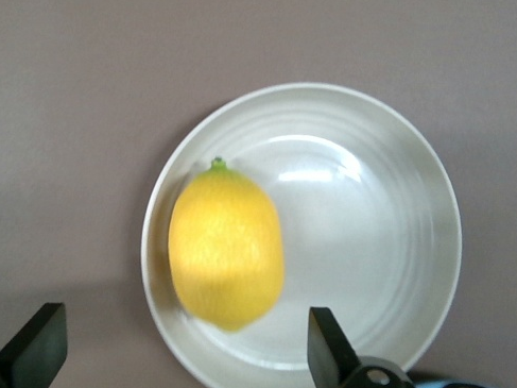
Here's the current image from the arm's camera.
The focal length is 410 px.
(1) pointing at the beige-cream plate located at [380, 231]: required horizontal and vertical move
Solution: Right: 11.8 cm, up: 1.4 cm
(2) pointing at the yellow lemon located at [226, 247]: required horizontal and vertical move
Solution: Right: 1.7 cm, up: 2.2 cm
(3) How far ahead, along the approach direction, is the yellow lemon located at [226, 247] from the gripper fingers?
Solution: 3.8 cm
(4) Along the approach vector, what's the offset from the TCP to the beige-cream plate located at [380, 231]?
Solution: 10.3 cm
